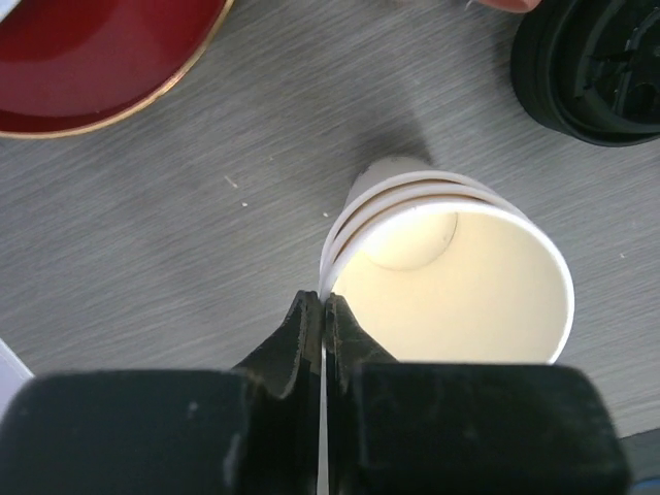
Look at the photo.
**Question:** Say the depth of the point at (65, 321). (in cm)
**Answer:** Roughly 32.3 cm from the viewpoint.

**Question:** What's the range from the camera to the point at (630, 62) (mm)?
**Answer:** Looks like 176 mm.

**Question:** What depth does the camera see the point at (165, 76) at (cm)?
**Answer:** 23.5 cm from the camera.

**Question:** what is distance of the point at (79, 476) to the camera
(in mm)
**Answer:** About 28 mm from the camera.

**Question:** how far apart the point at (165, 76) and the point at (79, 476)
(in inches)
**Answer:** Roughly 9.9 in.

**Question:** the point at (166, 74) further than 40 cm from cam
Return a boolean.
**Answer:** false

